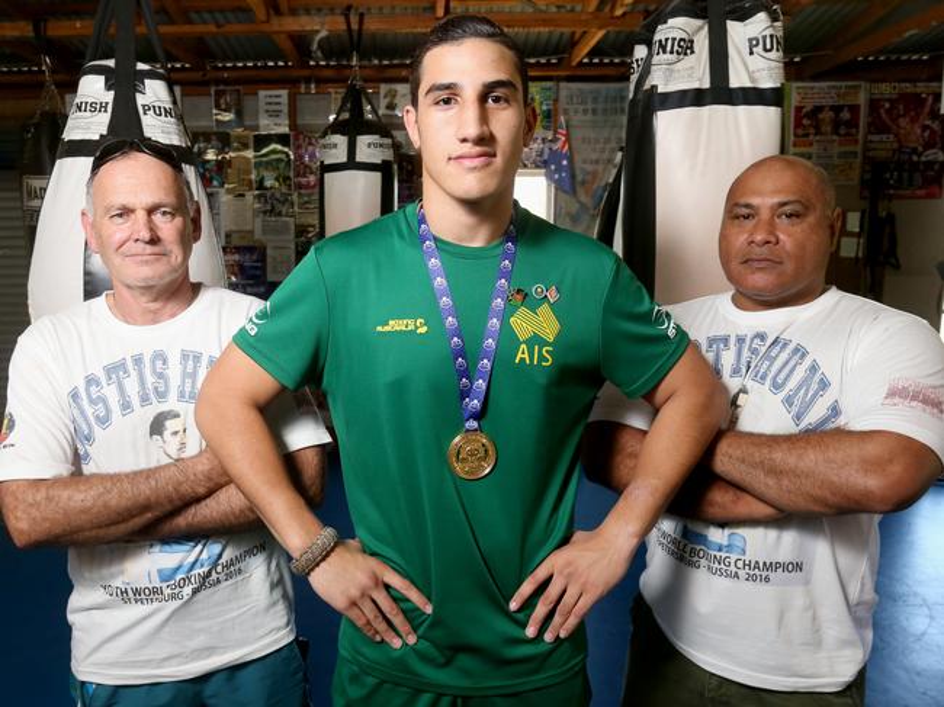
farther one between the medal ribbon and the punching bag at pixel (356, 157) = the punching bag
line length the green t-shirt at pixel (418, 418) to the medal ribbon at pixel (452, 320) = 0.6 feet
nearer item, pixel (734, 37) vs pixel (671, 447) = pixel (671, 447)
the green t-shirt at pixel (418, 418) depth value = 5.9 feet
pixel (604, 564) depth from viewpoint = 5.9 feet
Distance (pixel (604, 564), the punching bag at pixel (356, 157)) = 9.7 feet
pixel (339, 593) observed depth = 5.8 feet
